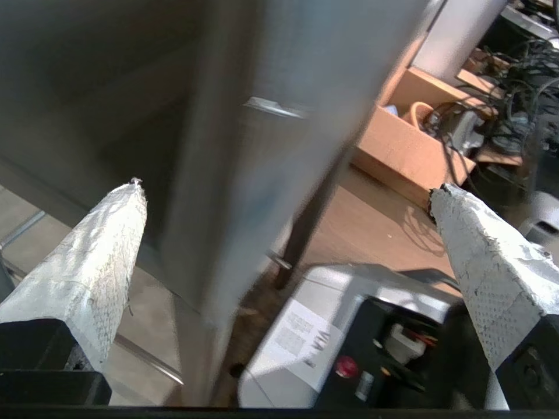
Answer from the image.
> Find the depth of the point at [498, 98].
112 cm
> Give the depth of the cardboard box located at [407, 145] relative to the camera.
102 cm
> How far away from the viewer does the point at [27, 251] sit?
78 cm
> how far apart the point at [27, 251] and the point at [323, 340]
66 cm
